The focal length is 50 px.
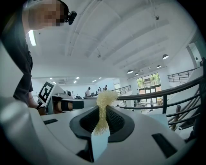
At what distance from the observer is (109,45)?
2.611 meters

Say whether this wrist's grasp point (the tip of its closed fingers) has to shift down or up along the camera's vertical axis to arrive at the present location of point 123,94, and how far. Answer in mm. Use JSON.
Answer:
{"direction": "down", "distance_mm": 1447}

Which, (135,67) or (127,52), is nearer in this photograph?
(127,52)

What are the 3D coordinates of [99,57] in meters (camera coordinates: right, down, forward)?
(-0.133, -1.333, 2.408)

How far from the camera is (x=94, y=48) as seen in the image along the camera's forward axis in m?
2.548

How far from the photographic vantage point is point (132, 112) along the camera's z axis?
2.57 inches

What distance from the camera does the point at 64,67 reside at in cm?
227.2

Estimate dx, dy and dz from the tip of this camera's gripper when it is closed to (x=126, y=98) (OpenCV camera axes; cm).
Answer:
(45.4, 24.2, 70.8)

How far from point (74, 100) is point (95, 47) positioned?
10.456 ft

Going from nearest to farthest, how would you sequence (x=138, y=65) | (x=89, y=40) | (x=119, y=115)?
(x=119, y=115) → (x=89, y=40) → (x=138, y=65)

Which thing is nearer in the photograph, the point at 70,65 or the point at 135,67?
the point at 70,65

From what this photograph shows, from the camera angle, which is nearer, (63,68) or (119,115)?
(119,115)

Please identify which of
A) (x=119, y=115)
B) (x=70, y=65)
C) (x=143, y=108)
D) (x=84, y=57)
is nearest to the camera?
(x=119, y=115)

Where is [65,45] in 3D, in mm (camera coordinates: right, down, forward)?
(-1737, -1737, 1574)

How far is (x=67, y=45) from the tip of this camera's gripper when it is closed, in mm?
2916

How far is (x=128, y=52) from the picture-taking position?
3402mm

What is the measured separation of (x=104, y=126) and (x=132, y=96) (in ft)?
2.723

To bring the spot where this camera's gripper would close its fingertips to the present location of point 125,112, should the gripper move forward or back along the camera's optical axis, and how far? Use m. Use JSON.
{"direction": "back", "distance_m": 0.039}

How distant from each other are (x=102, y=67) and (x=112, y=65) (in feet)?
4.597

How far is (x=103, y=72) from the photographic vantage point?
4.112 metres

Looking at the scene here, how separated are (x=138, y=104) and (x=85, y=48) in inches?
332.84

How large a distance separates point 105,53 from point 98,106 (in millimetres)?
3896

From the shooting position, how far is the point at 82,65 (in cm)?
298.8

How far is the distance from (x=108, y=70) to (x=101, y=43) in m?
2.461

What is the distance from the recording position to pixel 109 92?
0.344 feet

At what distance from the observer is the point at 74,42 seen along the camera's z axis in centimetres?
167.3

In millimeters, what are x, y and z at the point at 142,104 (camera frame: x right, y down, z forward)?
(5294, 2904, 5056)
